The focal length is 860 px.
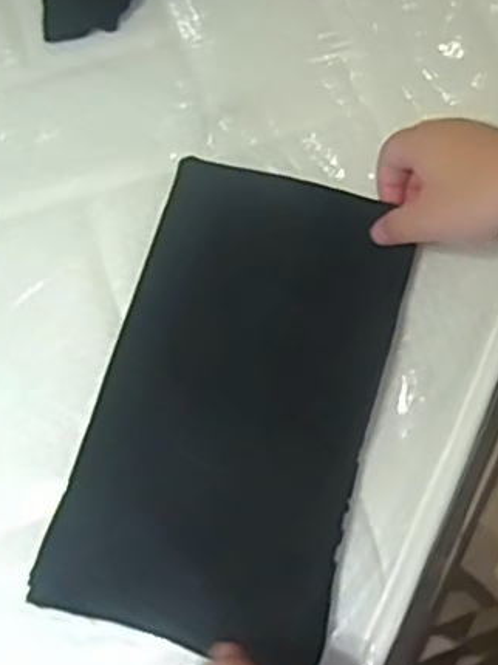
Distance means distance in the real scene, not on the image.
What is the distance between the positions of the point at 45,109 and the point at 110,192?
0.082 metres

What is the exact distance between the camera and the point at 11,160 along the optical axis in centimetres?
62.3

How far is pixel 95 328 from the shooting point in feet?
1.946

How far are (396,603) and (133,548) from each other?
165mm

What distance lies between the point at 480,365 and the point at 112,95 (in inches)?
12.71

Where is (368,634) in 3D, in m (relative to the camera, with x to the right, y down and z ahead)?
(0.074, 0.182, 0.542)

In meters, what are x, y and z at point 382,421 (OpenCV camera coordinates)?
(0.087, 0.057, 0.560)

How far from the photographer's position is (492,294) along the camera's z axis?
1.893 ft

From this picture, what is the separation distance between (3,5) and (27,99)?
3.28 inches

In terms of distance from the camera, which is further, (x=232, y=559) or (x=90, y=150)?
(x=90, y=150)

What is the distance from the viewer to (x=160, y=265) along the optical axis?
1.940 ft

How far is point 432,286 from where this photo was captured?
0.574 meters

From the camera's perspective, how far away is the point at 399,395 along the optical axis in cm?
56.2

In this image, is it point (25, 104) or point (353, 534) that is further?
point (25, 104)

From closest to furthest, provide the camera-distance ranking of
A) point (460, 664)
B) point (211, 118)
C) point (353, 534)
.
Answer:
1. point (353, 534)
2. point (211, 118)
3. point (460, 664)

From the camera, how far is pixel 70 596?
533mm

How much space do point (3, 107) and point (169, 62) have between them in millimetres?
123

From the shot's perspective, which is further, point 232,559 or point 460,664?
point 460,664

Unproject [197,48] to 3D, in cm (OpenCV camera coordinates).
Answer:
(-3.8, -20.8, 62.2)

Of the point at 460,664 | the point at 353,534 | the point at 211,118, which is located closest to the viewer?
the point at 353,534

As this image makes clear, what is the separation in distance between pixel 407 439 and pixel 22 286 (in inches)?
10.96

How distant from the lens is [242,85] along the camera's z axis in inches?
24.29

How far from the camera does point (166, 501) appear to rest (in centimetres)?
56.1
